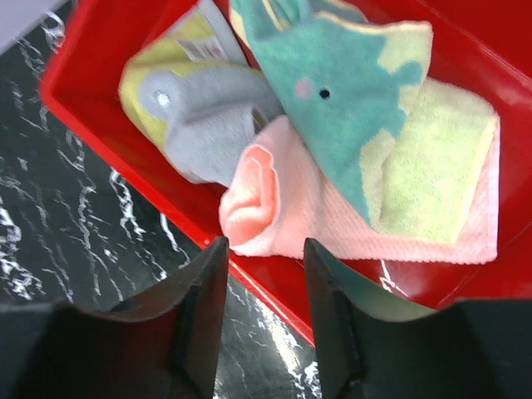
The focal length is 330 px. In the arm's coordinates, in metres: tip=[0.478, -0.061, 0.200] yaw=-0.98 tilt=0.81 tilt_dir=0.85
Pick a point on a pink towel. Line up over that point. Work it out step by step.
Pink towel: pixel (279, 201)
Going straight down, the gripper lands at: (307, 211)
Offset right in the picture ≈ -0.013 m
Offset up in the picture ≈ 0.013 m
Picture right, in the arm's axes = (cos(yaw), sin(yaw)) = (cos(-0.98), sin(-0.98)) = (0.557, -0.830)
Picture up, in the arm's axes = (-sin(yaw), cos(yaw)) = (0.830, 0.557)
Move = offset right · picture right + offset up · picture up = -0.013 · (0.557, -0.830) + 0.013 · (0.830, 0.557) = (0.004, 0.018) m
New position = tip + move = (0.478, -0.061) + (0.004, 0.018) = (0.482, -0.043) m
Length of the move = √(0.004² + 0.018²) = 0.018 m
Lined up before the move (within 0.02 m)? 0.018 < 0.02, so yes
